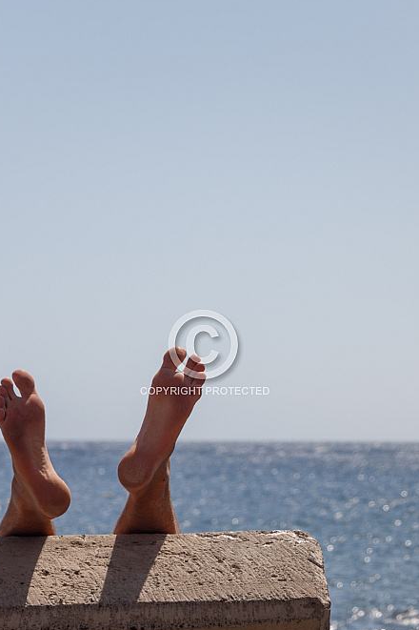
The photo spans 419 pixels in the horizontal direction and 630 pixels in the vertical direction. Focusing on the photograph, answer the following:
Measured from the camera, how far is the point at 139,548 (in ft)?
8.64

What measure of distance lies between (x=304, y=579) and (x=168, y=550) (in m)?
0.46

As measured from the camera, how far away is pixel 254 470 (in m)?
42.5

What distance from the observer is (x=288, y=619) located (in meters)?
2.44

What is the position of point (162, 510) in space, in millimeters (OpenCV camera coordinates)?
(-173, 716, 2866)

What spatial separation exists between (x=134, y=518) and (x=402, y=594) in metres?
8.56

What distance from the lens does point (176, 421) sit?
276cm

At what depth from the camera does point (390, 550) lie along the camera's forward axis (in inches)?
556

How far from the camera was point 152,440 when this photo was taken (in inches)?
109

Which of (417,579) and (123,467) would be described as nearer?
(123,467)

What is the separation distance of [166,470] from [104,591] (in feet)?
1.80

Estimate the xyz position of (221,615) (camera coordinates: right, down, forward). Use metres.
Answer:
(0.04, 0.93, 2.41)

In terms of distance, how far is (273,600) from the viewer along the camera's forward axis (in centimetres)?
244

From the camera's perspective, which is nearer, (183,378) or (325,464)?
(183,378)

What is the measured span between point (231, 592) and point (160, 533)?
485 millimetres

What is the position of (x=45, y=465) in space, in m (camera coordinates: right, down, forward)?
(-0.57, 0.52, 2.72)

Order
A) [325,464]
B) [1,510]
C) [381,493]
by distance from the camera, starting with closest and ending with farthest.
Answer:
[1,510] < [381,493] < [325,464]

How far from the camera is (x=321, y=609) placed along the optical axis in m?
2.44

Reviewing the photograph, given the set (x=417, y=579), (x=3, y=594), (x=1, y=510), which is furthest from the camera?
(x=1, y=510)

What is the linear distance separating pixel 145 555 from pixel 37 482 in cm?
44

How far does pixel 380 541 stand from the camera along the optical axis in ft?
50.0

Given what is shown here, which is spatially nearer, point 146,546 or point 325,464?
point 146,546

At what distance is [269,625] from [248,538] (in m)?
0.34
